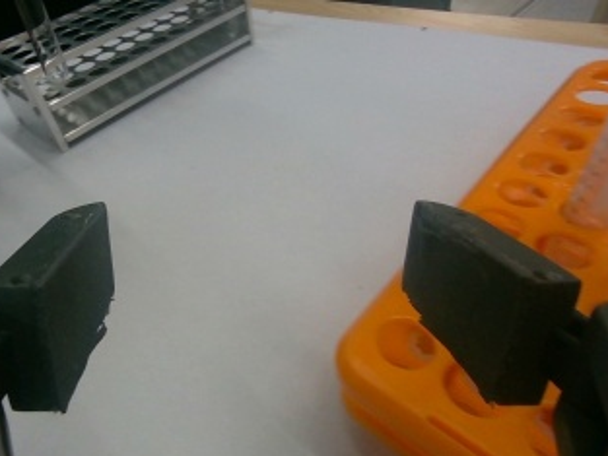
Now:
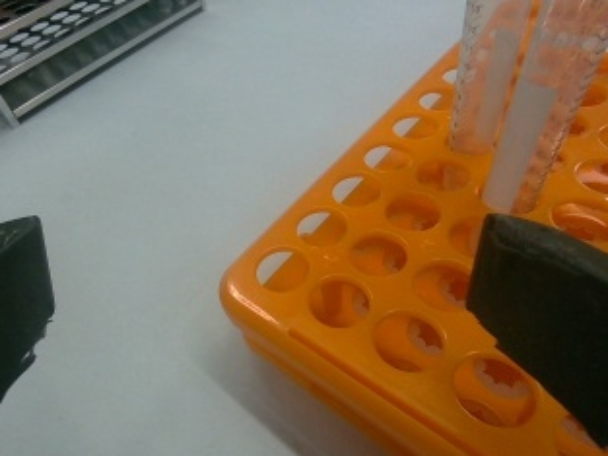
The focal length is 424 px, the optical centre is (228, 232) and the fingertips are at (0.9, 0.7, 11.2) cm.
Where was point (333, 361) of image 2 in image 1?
out of view
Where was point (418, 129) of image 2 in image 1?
[526, 195]
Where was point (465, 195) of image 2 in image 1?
[595, 274]
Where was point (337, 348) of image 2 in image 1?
[487, 443]
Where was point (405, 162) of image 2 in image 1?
[519, 232]
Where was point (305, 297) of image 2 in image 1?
[438, 378]
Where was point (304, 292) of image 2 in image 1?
[436, 372]
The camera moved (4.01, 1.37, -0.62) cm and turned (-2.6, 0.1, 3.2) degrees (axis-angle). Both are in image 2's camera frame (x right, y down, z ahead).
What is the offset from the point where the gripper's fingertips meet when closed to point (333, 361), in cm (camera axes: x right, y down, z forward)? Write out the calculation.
Match in image 1: out of view, so can't triangulate
Depth ≈ 11.8 cm
Right of the camera = (x − centre x) × depth ÷ focal length = (333 − 228) × 11.8 ÷ 424 = 2.9 cm
Down from the camera = (y − centre y) × depth ÷ focal length = (361 − 232) × 11.8 ÷ 424 = 3.6 cm
Offset = (right, down, depth) − fingertips = (2.9, 3.6, 11.8) − (0.9, 0.7, 11.2) = (2.0, 2.9, 0.6) cm
Is that point where the fingertips would close? no
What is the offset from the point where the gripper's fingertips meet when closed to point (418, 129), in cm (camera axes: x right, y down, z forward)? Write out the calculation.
Match in image 1: (526, 195)
Lens distortion: small
Corrected for the turn = (526, 195) rotated by (2.6, -0.1, -3.2) degrees = (524, 159)
Parallax in x = 524 − 418 = 106 px
Pixels from centre = 524 − 228 = 296 px
Depth = (focal length × move right − pixels from centre × move ahead) ÷ parallax = (424 × 4.01 − 296 × (-0.62)) ÷ 106 = (1700.24 − (-183.52)) ÷ 106 = 1883.76 ÷ 106 = 17.8 cm
Right of the camera = (x − centre x) × depth ÷ focal length = (418 − 228) × 17.8 ÷ 424 = 8.0 cm
Down from the camera = (y − centre y) × depth ÷ focal length = (129 − 232) × 17.8 ÷ 424 = -4.3 cm
Offset = (right, down, depth) − fingertips = (8.0, -4.3, 17.8) − (0.9, 0.7, 11.2) = (7.1, -5.0, 6.6) cm
Is that point where the fingertips would close? no
